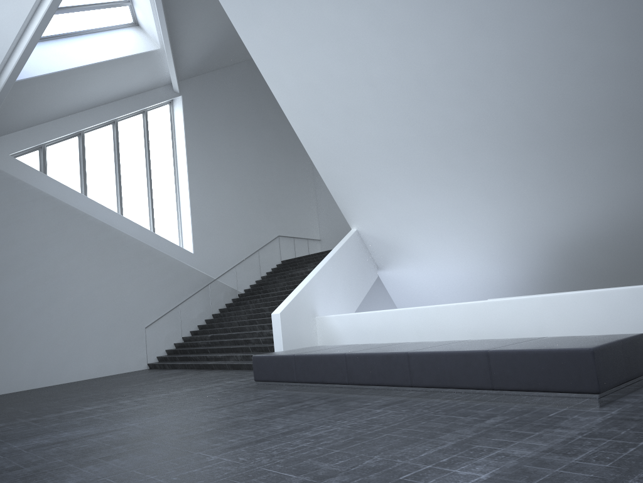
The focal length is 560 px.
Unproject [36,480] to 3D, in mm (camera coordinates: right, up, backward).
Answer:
(-2441, -2048, -4772)

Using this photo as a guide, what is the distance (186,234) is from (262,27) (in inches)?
375

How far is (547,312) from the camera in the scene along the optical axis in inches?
377

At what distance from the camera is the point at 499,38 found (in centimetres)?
930

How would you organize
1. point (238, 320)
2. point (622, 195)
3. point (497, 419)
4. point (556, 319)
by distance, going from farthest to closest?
point (238, 320), point (622, 195), point (556, 319), point (497, 419)

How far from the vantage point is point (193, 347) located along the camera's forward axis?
17490 millimetres

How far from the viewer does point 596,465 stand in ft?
12.0

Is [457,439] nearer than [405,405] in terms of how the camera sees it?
Yes

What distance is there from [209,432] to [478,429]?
9.55ft

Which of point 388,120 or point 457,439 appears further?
point 388,120

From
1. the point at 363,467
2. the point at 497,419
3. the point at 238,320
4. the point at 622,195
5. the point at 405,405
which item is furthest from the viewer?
the point at 238,320

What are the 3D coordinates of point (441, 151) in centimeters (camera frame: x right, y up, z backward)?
(270, 201, -1249)

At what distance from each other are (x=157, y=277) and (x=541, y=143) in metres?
12.6

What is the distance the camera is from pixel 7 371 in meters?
13.8

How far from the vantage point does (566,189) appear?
37.1 feet

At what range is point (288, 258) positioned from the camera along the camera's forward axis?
24.6m

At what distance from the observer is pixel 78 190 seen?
16.9 metres

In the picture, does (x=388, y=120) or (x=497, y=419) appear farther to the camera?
(x=388, y=120)

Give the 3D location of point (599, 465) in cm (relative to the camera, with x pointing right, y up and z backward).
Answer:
(182, -147, -365)

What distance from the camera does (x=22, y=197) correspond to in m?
14.8

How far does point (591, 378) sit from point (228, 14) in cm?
1081

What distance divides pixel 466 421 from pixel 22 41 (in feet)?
39.0

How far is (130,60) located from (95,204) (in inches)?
174
